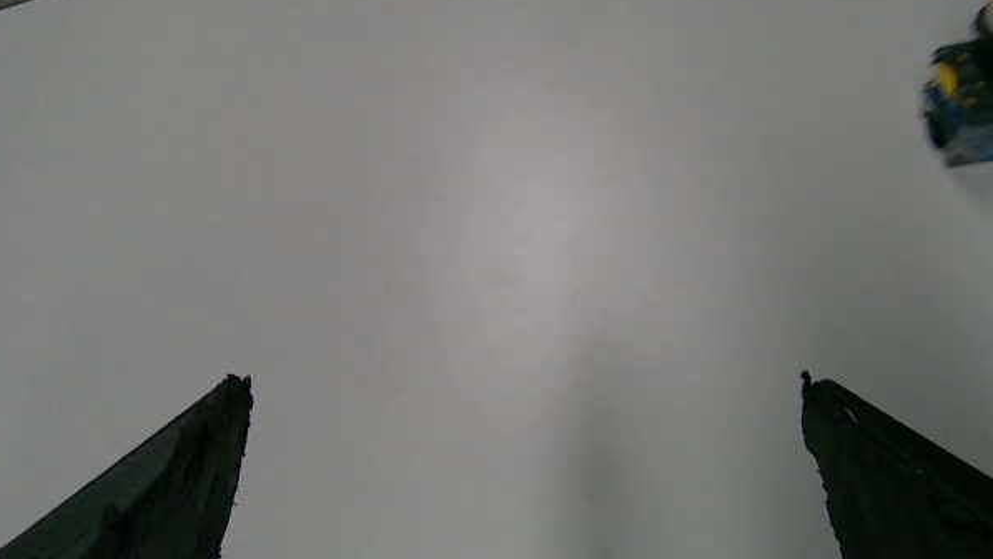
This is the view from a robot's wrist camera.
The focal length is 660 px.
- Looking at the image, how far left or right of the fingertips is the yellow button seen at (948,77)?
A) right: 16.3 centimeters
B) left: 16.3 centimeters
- A
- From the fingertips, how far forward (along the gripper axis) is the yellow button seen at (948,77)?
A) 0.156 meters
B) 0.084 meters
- A
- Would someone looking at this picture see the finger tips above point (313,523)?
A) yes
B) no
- A
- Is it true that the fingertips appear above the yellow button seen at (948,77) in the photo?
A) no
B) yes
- A
